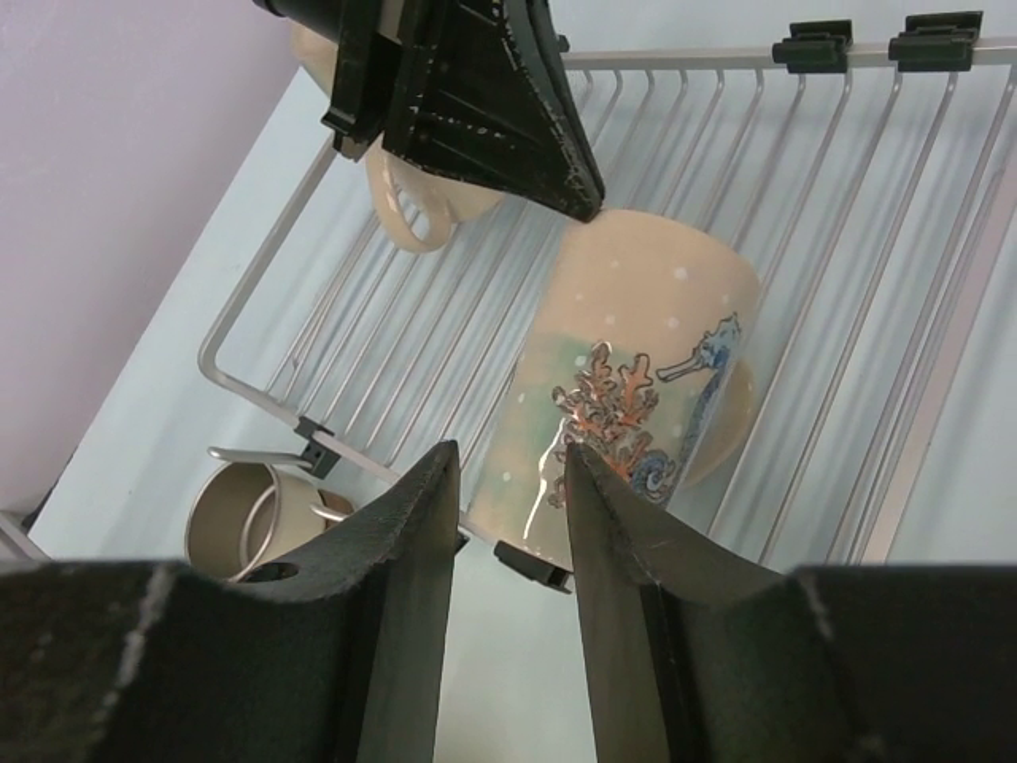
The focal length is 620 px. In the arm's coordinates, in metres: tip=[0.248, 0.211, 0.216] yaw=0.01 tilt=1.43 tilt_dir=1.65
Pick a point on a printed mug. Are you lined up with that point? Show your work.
Printed mug: at (636, 367)
Where the gripper would land if lowered vertically: (711, 598)
Gap right in the image ≈ 0.010 m (as if seen from straight overhead; perspective puts the point's pixel left of the landing spot)
Gap up in the image ≈ 0.065 m
Image right, in the arm's axes = (cos(yaw), sin(yaw)) = (cos(0.01), sin(0.01)) = (1.000, 0.010)
Image up, in the arm's axes = (-sin(yaw), cos(yaw)) = (-0.010, 1.000)
Move = gap right × image right + gap up × image up = 0.010 × (1.000, 0.010) + 0.065 × (-0.010, 1.000) = (0.009, 0.065) m
New position = tip + move = (0.248, 0.211) + (0.009, 0.065) = (0.257, 0.276) m
Distance to move = √(0.009² + 0.065²) = 0.066 m
Lined up (within 0.02 m)? 0.066 ≥ 0.02, so no
